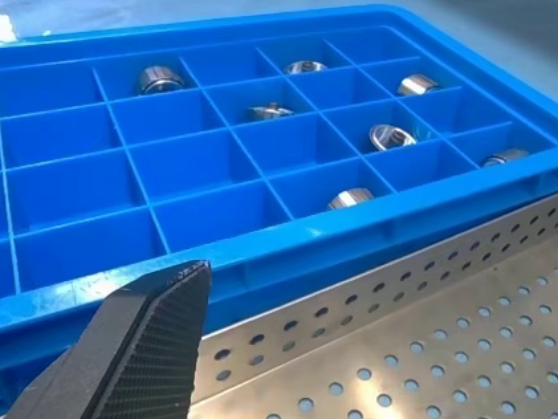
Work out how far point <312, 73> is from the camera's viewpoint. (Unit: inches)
about 13.9in
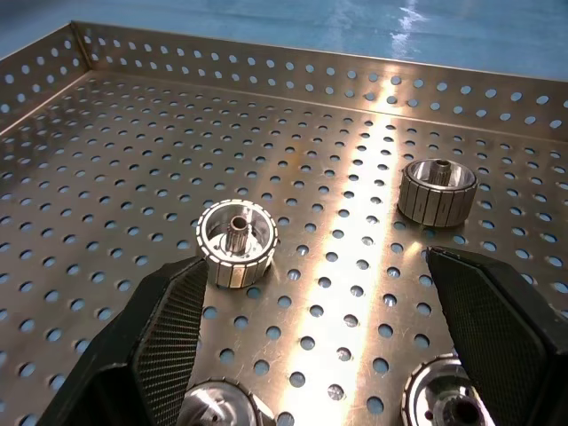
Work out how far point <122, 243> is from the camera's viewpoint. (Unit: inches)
about 7.4in
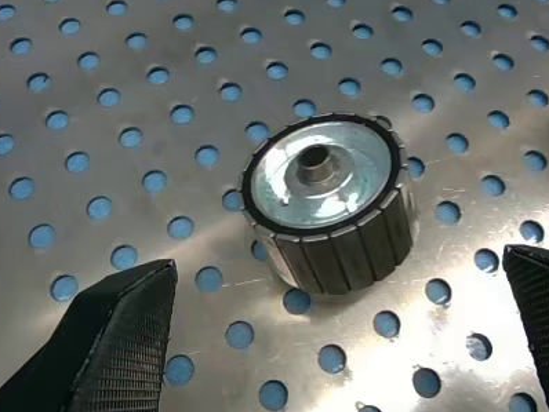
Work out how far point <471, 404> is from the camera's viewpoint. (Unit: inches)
about 4.9in
